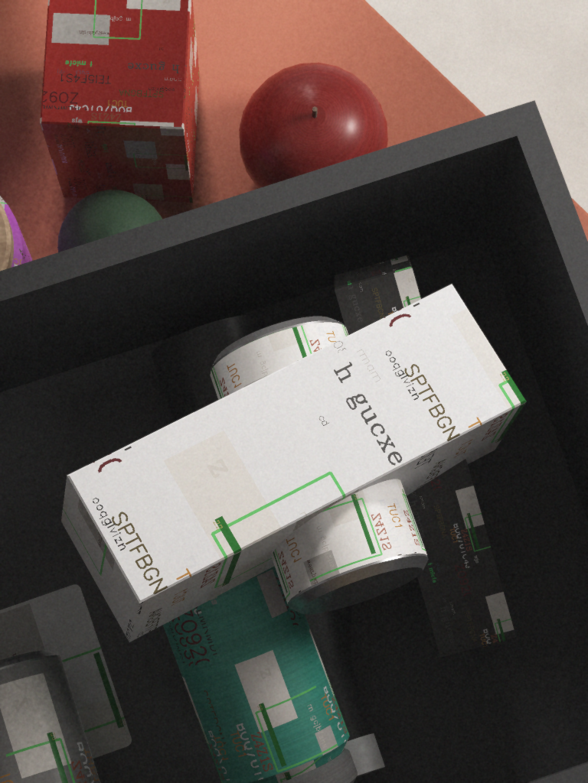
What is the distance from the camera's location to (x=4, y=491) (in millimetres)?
1149

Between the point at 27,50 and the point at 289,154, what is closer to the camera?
the point at 289,154

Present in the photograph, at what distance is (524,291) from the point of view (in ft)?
3.669

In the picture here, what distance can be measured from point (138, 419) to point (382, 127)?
0.195m

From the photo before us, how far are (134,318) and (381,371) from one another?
0.160 m

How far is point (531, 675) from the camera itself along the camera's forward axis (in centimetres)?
113.2

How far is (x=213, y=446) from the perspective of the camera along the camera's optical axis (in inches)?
38.41

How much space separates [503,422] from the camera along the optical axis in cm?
101.8

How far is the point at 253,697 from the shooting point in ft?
3.359

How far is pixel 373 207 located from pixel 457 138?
0.196ft

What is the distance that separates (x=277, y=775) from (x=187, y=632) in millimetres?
77

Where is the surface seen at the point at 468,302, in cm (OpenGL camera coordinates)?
(9.1, 4.6, -117.1)

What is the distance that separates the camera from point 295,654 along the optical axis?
3.389ft

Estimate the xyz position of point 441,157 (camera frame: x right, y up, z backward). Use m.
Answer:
(0.066, 0.105, -1.013)

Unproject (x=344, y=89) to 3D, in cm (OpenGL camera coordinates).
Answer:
(2.5, 15.2, -112.9)

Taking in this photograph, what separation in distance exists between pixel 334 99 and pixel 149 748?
13.28 inches

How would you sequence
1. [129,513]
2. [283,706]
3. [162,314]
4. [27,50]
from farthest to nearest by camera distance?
[27,50], [162,314], [283,706], [129,513]

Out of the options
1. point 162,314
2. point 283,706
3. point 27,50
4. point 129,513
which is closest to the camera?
point 129,513

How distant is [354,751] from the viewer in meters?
1.079

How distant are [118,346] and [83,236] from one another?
0.061 meters

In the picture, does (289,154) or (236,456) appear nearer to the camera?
(236,456)

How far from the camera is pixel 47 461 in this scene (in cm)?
115.2
